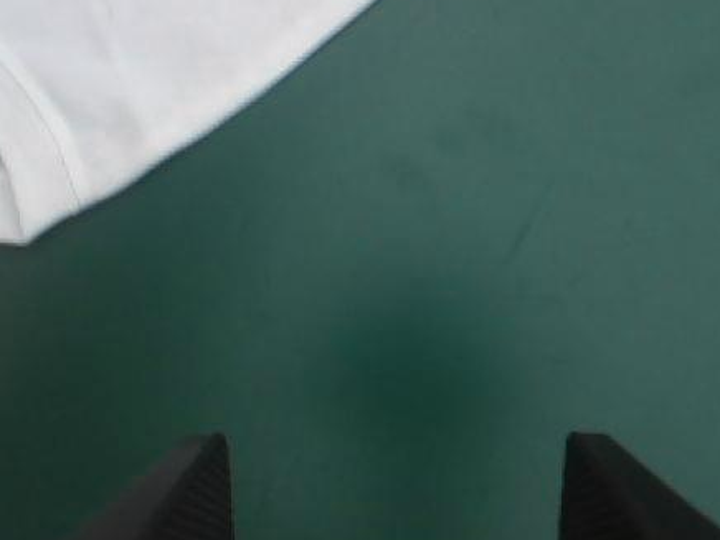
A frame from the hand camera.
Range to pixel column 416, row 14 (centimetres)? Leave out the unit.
29.6
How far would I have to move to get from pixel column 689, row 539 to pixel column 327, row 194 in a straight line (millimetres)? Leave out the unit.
220
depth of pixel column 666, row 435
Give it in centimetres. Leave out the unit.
28.2
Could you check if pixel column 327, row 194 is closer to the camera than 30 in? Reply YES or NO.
YES.
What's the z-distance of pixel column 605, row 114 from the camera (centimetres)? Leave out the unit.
29.0
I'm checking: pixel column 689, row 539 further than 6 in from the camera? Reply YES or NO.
NO.
